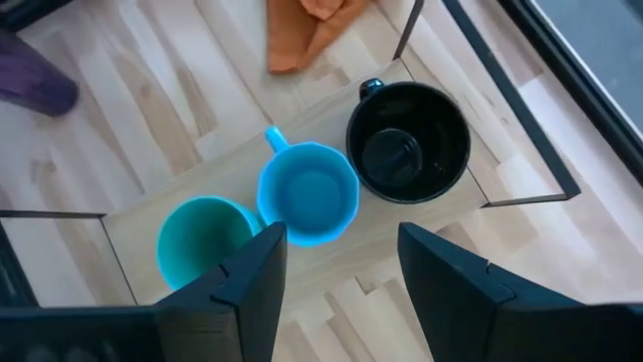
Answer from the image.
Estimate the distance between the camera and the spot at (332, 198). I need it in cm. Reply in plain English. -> Relative to the camera, the spot at (332, 198) sits at a depth of 36.5 cm.
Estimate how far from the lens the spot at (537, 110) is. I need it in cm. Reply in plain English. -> The distance between the lens and the spot at (537, 110) is 42.2 cm.
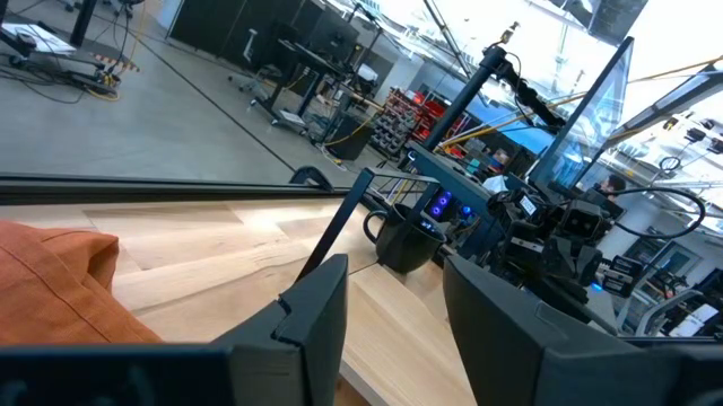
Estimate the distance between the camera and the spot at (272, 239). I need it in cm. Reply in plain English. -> Relative to the camera, the spot at (272, 239) sits at a depth of 52.1 cm.
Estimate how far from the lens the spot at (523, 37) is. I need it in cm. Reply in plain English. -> The distance between the lens and the spot at (523, 37) is 429.9 cm.
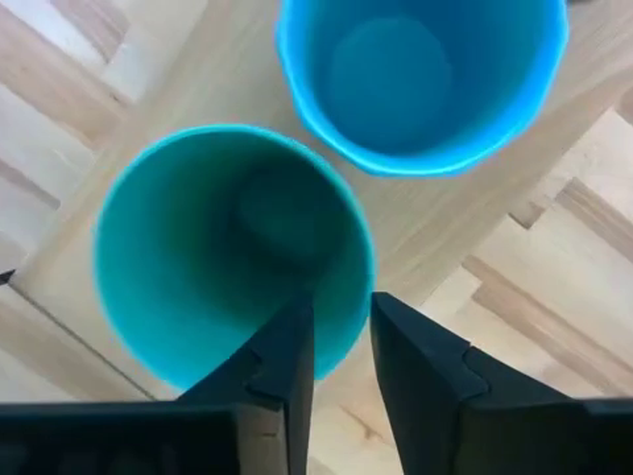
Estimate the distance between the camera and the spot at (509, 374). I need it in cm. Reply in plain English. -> Relative to the camera, the spot at (509, 374) sits at a depth of 6.7 cm.
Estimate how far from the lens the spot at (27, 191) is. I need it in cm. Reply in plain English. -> The distance between the lens and the spot at (27, 191) is 29.7 cm.
